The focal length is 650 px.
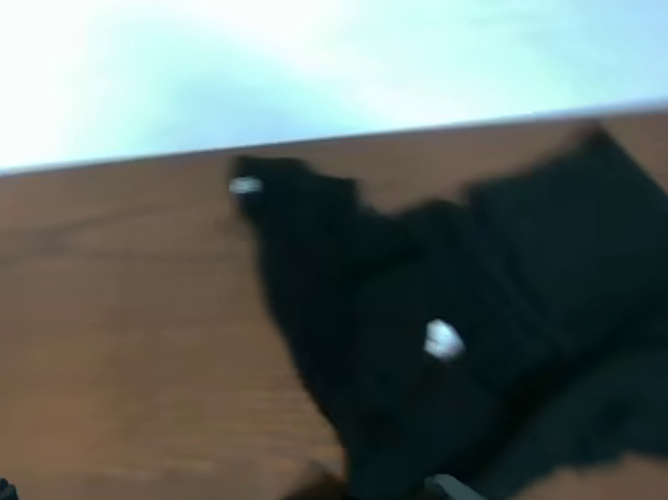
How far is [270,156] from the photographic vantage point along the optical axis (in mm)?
724

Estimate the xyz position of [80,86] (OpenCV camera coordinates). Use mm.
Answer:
(-250, -163, 615)

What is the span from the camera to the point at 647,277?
0.654 m

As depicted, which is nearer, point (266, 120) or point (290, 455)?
point (290, 455)

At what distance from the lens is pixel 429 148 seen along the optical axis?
0.732 meters

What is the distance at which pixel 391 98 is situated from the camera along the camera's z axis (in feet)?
2.264

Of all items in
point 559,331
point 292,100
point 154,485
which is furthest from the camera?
point 292,100

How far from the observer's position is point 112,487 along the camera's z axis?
21.42 inches

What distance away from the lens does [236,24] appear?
0.583 meters

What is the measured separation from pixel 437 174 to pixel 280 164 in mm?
167

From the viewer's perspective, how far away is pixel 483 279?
648mm

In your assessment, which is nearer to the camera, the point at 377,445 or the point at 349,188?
the point at 377,445

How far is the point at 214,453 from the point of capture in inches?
22.16

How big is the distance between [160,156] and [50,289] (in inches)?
7.75

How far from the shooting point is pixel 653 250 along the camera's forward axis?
0.670 meters

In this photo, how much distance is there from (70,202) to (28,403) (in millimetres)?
234

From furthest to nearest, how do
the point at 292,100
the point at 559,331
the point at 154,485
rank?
1. the point at 292,100
2. the point at 559,331
3. the point at 154,485

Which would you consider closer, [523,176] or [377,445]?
[377,445]

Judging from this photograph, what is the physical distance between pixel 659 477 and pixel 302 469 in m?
0.288

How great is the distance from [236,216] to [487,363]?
0.287 meters

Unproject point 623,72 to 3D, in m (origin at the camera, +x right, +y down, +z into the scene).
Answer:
(0.278, -0.173, 0.701)

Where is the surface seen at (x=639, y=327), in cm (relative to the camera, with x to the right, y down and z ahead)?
(26.3, 6.9, 62.1)

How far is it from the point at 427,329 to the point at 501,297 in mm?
77
